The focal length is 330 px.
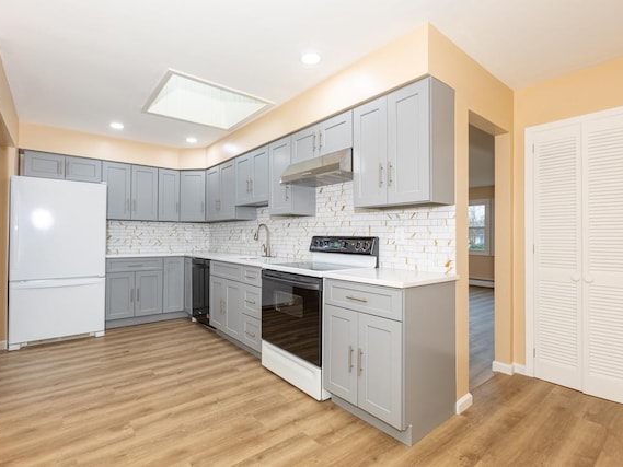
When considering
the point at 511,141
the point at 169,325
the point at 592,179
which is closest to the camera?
the point at 592,179

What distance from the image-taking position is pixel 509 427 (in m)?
2.21

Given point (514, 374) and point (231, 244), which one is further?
point (231, 244)

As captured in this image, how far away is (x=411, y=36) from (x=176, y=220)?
4.13m

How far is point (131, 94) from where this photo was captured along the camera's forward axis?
3290 millimetres

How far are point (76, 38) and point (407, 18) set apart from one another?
7.70ft

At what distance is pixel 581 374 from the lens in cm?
274

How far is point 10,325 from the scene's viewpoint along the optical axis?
11.3 feet

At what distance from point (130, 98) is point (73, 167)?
1.70 m

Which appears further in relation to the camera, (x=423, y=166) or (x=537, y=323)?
(x=537, y=323)

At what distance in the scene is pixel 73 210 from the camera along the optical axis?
3.83 m

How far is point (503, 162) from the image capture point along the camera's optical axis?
322 cm

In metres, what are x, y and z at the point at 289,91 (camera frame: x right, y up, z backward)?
(-0.22, 1.38, -3.23)

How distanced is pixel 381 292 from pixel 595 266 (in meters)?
1.88

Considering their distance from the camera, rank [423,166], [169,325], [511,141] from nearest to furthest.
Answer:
[423,166] < [511,141] < [169,325]

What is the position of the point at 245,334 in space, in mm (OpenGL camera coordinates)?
(-679, -1030, -3390)

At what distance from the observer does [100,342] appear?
3.78 metres

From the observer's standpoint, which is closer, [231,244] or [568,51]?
[568,51]

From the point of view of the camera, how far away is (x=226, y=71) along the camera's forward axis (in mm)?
2871

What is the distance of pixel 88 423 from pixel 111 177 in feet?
11.5

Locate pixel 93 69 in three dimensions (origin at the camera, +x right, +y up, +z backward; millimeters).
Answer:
(-1883, 1417, -2802)

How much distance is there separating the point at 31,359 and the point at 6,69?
2.73 metres

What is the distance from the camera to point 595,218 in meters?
2.68
